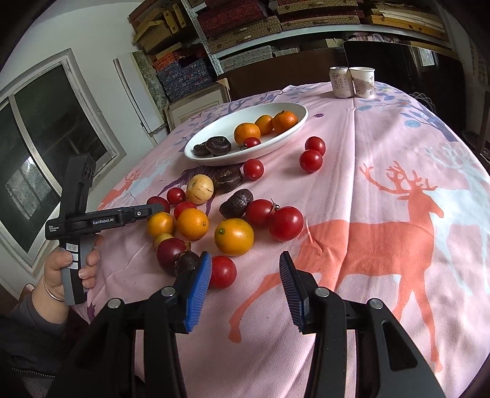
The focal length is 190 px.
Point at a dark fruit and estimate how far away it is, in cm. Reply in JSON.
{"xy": [233, 208], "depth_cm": 19.7}
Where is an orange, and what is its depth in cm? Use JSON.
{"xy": [233, 235], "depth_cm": 16.2}
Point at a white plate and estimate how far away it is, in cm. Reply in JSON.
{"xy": [225, 126], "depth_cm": 43.7}
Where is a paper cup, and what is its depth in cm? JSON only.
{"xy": [363, 76], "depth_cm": 32.3}
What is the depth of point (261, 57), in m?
1.012
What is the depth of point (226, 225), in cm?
16.6
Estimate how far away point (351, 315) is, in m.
0.063
